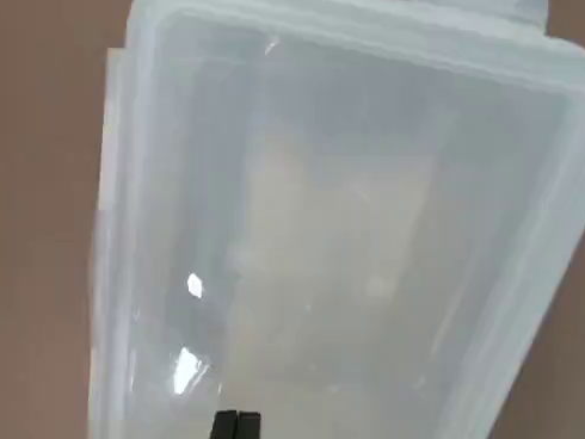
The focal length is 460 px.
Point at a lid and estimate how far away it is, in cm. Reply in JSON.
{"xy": [348, 220], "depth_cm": 27.3}
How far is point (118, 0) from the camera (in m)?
0.235
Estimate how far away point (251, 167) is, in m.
0.262
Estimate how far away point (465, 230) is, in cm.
27.3
